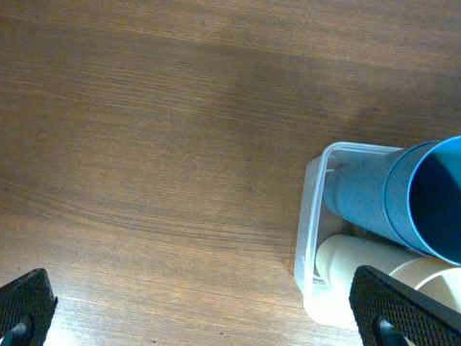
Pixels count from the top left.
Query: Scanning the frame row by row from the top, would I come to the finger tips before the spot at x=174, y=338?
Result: yes
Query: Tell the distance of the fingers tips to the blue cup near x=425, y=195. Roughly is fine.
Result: 295 mm
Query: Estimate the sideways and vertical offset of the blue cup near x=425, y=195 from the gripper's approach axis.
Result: right 213 mm; down 78 mm
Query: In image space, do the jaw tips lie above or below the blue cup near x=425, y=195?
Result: below
